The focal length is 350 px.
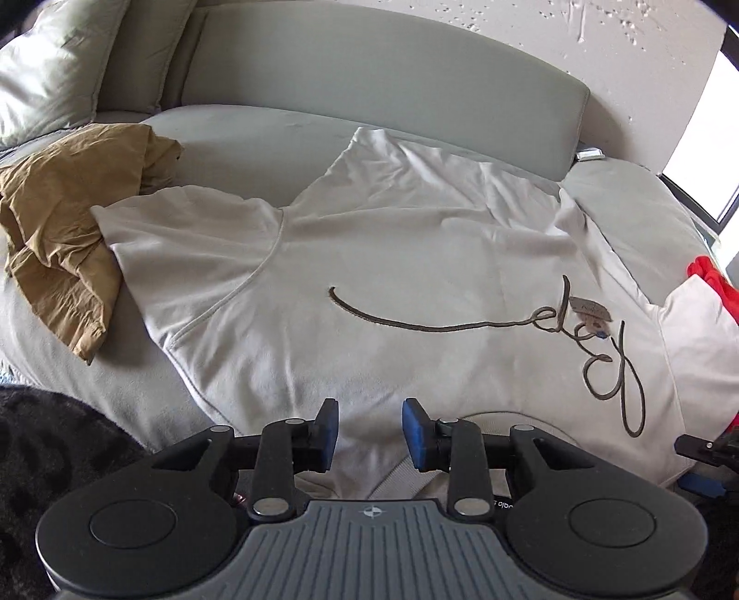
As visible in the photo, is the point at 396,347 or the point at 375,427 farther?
the point at 396,347

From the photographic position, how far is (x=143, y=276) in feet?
0.64

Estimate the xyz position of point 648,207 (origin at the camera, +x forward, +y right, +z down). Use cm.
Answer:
(43.0, 47.6, -20.2)

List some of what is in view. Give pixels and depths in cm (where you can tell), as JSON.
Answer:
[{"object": "grey sofa seat", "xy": [240, 139], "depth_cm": 41.6}, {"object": "grey pillow", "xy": [51, 69]}, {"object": "crumpled tan garment", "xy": [69, 222]}, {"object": "white T-shirt", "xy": [393, 259], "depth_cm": 27.6}]

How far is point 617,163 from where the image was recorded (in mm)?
535

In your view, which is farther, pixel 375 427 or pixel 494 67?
pixel 494 67

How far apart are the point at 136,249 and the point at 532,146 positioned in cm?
67.0

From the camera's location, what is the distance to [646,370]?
0.791ft

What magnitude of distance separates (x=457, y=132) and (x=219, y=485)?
673 mm

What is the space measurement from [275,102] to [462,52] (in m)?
0.39

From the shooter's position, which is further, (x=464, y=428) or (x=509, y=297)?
(x=509, y=297)

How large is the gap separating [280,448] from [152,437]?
12.7 cm

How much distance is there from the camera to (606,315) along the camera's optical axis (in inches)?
11.24

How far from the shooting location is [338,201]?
0.33m

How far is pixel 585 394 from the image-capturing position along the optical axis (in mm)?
212

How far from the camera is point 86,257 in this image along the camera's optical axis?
0.17 metres

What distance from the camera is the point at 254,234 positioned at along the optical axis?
10.25 inches

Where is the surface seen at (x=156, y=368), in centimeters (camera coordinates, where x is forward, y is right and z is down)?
(17.7, -13.2, 2.7)
